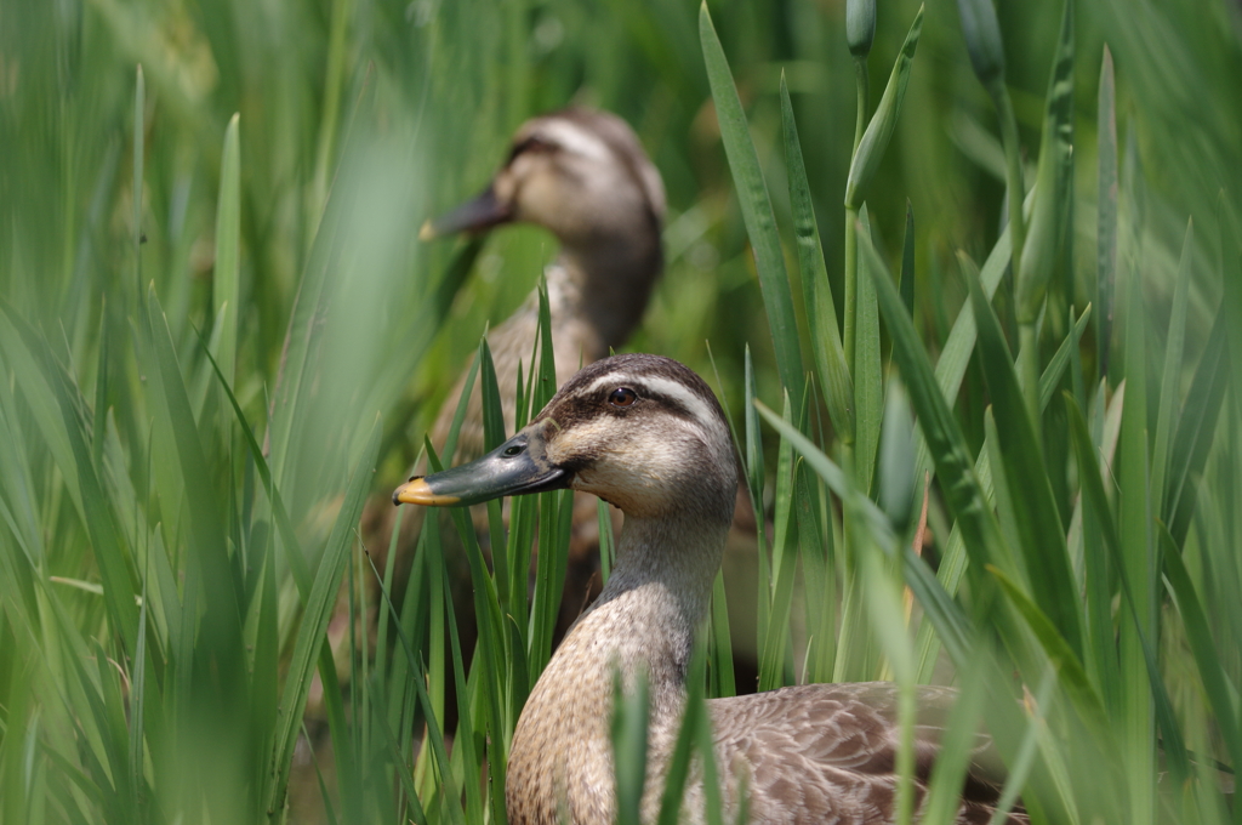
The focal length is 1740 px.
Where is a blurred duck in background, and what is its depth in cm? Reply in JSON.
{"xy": [585, 302], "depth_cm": 64.8}
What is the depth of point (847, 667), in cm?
40.4
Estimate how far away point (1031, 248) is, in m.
0.31
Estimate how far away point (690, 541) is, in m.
0.41
